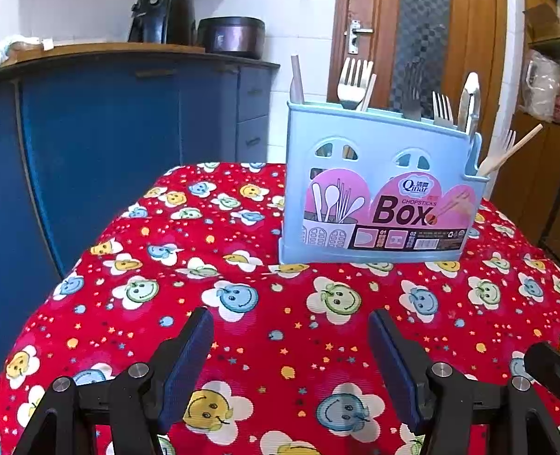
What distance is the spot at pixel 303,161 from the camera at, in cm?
about 20.9 centimeters
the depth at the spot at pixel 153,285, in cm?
about 20.1 centimeters
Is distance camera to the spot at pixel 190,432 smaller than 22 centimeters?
yes
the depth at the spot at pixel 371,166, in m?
about 0.203 meters
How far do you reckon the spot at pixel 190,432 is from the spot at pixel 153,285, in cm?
about 11.7 centimeters
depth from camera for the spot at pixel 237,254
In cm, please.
about 27.1 centimeters
